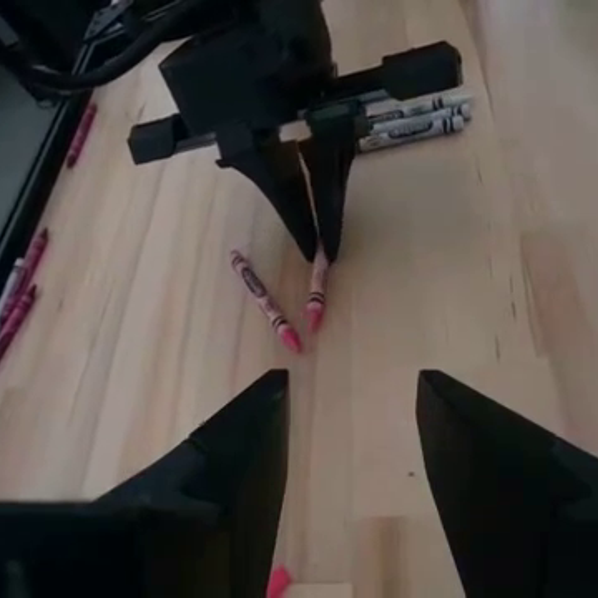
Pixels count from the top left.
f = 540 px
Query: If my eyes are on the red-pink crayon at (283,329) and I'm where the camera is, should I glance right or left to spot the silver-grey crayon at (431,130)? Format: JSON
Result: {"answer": "right"}
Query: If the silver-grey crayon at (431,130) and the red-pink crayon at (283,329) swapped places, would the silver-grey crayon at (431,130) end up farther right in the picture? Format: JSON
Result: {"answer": "no"}
